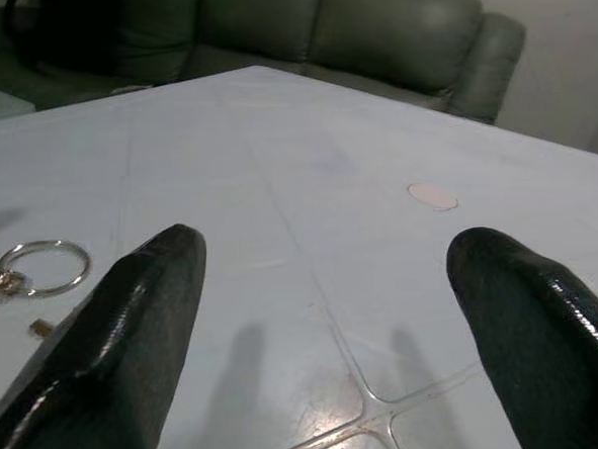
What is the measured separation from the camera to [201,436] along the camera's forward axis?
0.518ft

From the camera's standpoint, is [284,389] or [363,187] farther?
[363,187]

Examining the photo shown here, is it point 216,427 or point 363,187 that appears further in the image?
point 363,187

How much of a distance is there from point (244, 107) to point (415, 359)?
418 mm

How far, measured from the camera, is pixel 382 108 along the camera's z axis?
0.708 meters

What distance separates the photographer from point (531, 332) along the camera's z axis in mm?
69

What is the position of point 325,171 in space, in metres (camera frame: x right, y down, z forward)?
(0.026, -0.052, 0.401)

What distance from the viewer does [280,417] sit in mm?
170

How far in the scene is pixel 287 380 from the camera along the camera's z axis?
187mm

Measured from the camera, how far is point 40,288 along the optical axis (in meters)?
0.205

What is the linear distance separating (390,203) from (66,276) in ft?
0.831

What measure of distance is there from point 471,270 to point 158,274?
0.066 metres

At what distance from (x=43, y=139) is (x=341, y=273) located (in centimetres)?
28.2

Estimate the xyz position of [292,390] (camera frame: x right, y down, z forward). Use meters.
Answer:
(-0.002, 0.073, 0.182)

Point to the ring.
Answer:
[46,255]

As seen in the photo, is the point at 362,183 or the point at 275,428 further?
the point at 362,183

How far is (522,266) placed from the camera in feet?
0.243

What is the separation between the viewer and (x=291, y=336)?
8.26 inches
